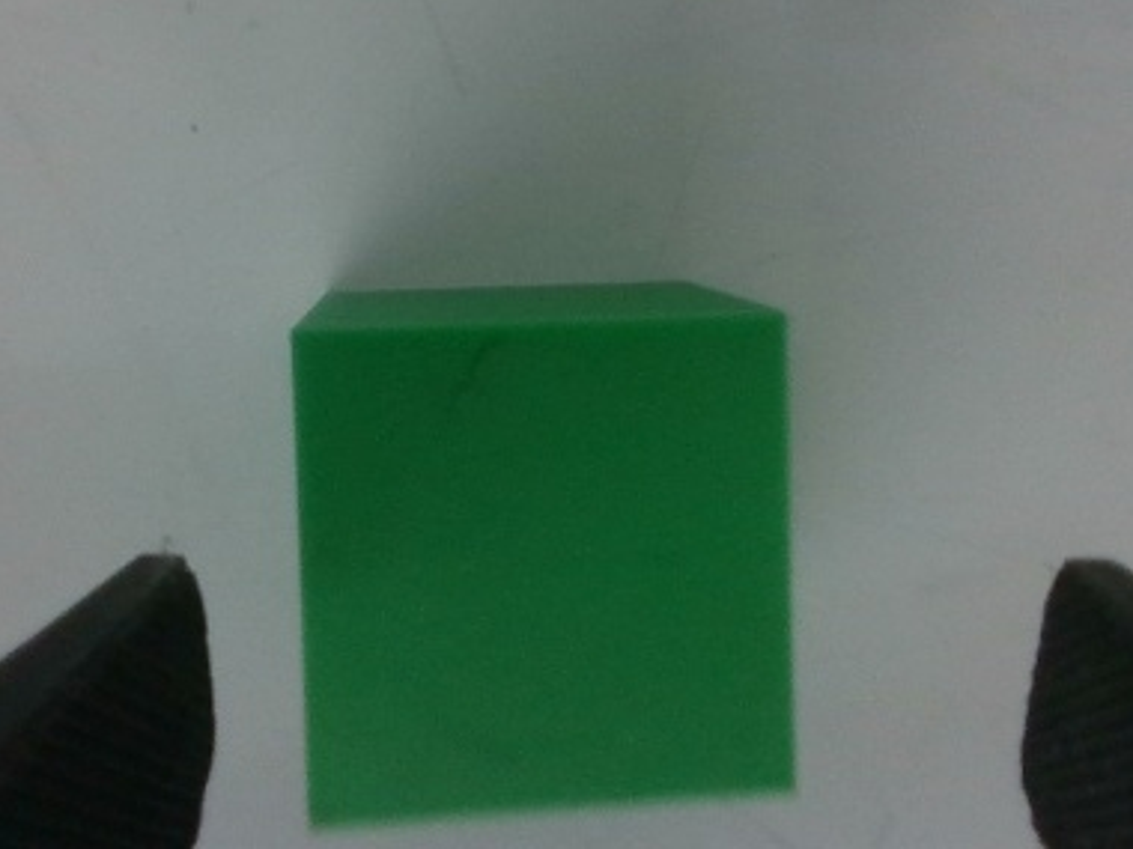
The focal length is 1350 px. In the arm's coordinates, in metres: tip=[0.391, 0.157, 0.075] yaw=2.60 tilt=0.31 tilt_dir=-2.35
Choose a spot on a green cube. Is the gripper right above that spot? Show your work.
Green cube: pixel (547, 421)
Spot straight below the gripper: (591, 604)
Gap right in the picture: about -0.006 m
Gap up in the picture: about 0.019 m
Picture right, in the arm's axes = (cos(yaw), sin(yaw)) = (cos(2.60), sin(2.60)) = (-0.857, 0.516)
Picture up, in the arm's axes = (-sin(yaw), cos(yaw)) = (-0.516, -0.857)
Move = gap right * picture right + gap up * picture up = -0.006 * (-0.857, 0.516) + 0.019 * (-0.516, -0.857) = (-0.005, -0.019) m
Target = tip + move = (0.391, 0.157) + (-0.005, -0.019) = (0.386, 0.138) m
Distance to move = sqrt((-0.005)^2 + (-0.019)^2) = 0.01965 m
Lined up (within 0.02 m)? 0.01965 < 0.02, so yes
